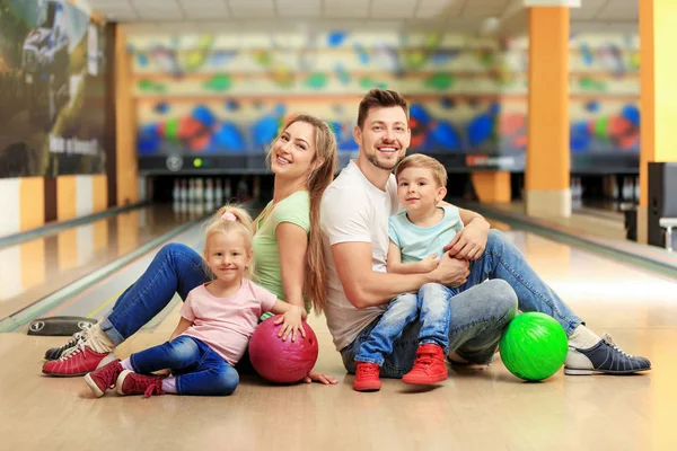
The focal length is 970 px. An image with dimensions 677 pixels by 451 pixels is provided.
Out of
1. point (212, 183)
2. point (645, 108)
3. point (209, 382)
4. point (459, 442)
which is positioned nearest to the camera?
point (459, 442)

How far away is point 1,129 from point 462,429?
257 inches

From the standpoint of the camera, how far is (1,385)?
3.13 m

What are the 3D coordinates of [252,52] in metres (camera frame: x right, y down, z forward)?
(-1.25, -2.52, 14.12)

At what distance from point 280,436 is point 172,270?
0.86 m

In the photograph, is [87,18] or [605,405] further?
[87,18]

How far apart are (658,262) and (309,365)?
4101 millimetres

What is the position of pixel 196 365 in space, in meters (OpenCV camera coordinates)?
(-0.44, 0.43, 2.99)

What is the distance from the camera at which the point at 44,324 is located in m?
3.99

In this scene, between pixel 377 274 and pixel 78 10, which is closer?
pixel 377 274

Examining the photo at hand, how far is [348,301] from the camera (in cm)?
313

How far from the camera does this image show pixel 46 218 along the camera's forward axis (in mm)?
9852

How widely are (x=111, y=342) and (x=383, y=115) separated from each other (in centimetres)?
116

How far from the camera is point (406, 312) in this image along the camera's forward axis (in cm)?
300

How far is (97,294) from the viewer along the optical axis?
17.3ft

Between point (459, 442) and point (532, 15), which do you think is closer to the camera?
point (459, 442)

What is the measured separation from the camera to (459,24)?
46.0 feet

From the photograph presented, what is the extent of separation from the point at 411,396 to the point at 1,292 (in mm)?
3040

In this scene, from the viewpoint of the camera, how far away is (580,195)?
1670 cm

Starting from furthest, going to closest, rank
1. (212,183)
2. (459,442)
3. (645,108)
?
(212,183), (645,108), (459,442)

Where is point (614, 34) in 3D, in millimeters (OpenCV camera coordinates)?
(4099, -2841, 14430)

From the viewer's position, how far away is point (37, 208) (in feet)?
31.1

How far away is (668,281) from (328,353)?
2885 millimetres
